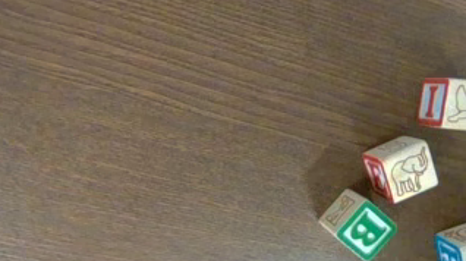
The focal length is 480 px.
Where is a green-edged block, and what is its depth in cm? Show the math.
Position in the image: (368, 229)
Edges: (351, 250), (383, 213)
Span in the image = √((383 - 351)² + (250 - 213)²) = 49 px
Actual span ≈ 2.9 cm
Depth = focal length × actual span / span in the image = 480 × 2.9 / 49 = 28.4 cm
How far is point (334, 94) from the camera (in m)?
0.30
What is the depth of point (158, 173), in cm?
30.0
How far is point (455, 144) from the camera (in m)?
0.32
